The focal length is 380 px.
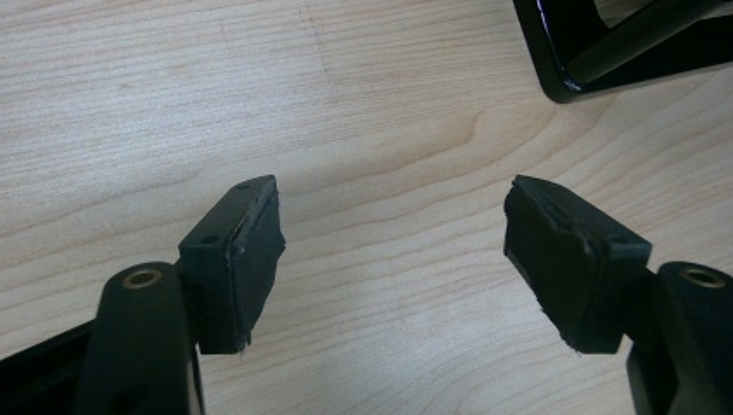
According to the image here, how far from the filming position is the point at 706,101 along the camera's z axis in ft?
0.766

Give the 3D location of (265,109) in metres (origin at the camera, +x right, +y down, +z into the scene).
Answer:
(-0.045, -0.043, 0.166)

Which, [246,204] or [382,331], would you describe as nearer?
[246,204]

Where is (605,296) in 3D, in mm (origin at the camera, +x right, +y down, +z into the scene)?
(47, 17, 73)

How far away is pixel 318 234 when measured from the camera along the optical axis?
0.163m

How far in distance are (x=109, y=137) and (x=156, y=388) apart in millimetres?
136

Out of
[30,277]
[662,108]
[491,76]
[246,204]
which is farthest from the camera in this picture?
[662,108]

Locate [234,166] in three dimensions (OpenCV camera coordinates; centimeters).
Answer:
(-5.6, -1.7, 15.9)

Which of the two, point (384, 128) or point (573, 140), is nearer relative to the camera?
point (384, 128)

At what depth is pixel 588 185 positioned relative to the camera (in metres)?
0.202

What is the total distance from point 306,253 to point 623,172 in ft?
0.593

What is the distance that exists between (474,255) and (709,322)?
4.85 inches

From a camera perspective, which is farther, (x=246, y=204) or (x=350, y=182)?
(x=350, y=182)

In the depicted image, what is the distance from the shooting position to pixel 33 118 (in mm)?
144

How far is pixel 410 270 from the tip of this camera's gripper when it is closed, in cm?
6.6

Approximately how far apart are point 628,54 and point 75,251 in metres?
0.245

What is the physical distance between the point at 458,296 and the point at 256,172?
10.7 centimetres

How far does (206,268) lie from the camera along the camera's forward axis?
0.234 feet

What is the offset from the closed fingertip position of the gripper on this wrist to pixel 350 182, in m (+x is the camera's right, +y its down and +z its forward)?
(-0.017, -0.013, 0.059)

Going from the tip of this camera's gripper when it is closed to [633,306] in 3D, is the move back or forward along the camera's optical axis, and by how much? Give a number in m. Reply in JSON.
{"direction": "back", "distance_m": 0.040}

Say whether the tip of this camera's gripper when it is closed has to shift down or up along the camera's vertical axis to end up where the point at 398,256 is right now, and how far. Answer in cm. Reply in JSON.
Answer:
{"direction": "down", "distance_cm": 2.0}

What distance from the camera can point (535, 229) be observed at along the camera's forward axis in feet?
0.297

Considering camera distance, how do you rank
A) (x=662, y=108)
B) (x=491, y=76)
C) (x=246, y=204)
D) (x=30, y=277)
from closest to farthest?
(x=246, y=204) < (x=30, y=277) < (x=491, y=76) < (x=662, y=108)

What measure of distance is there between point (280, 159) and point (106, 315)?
0.363ft

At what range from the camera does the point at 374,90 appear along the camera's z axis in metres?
0.180

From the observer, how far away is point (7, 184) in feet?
0.455

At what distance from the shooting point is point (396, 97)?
18.2cm
